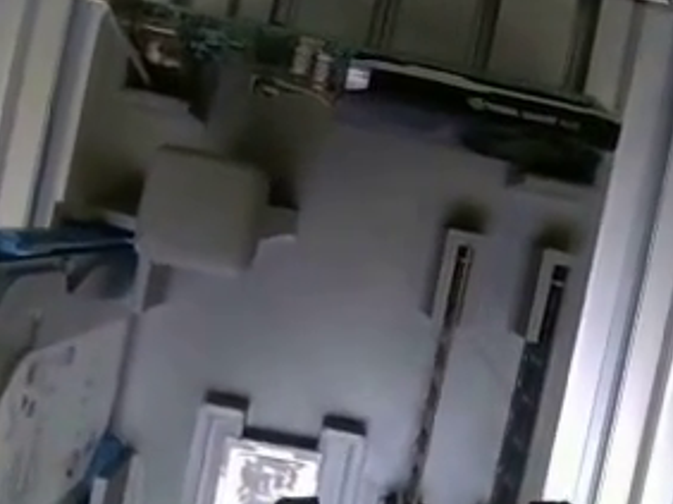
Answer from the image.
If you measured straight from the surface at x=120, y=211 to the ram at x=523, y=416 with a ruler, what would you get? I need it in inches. 6.9 in
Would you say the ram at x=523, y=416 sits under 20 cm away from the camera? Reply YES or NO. NO
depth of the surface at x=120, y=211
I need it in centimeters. 36.8 cm
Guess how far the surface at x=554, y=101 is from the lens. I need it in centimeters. 29.4 cm
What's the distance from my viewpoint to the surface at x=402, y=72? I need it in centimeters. 29.3 cm
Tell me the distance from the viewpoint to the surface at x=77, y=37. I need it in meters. 0.372 m
